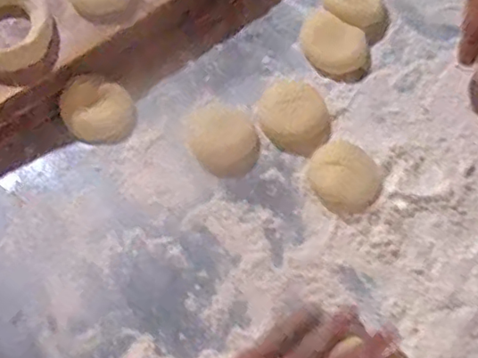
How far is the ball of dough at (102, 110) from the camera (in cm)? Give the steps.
Edges: (59, 110), (136, 110)
Physical span ≈ 6.7 cm
Span in pixels = 136 − 59 = 77 px
Focal length ≈ 570 px
Depth = focal length × physical span / span in pixels = 570 × 6.7 / 77 = 49.6 cm
